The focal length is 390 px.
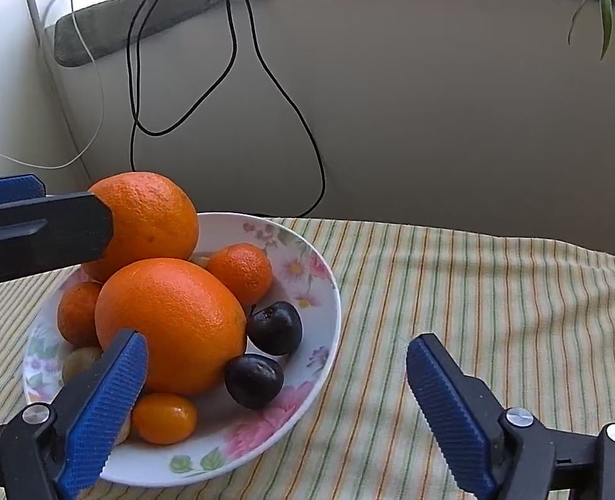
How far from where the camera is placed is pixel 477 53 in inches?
13.02

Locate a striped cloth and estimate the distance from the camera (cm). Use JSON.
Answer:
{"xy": [461, 340], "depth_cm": 19.8}

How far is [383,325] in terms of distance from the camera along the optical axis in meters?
0.212

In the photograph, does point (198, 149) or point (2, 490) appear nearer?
point (2, 490)

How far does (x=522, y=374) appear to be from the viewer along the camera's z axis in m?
0.175

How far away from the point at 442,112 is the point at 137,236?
339 millimetres

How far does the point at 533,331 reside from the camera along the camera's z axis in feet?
0.625

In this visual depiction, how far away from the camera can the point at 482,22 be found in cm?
30.8

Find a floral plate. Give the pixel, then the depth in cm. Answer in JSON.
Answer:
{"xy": [304, 277], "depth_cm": 21.0}

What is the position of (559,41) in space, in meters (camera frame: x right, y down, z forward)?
(0.263, -0.205, 0.291)

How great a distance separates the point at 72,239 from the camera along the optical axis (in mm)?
86

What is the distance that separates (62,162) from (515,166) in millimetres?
673

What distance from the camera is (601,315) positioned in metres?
0.186

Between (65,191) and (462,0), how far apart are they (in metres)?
0.643

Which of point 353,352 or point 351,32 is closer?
point 353,352

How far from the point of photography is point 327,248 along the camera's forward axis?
0.877 feet

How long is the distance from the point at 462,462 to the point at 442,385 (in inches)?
0.85

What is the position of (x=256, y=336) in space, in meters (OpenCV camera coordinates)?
(-0.022, 0.039, 0.171)

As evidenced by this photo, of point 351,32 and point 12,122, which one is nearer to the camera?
point 351,32
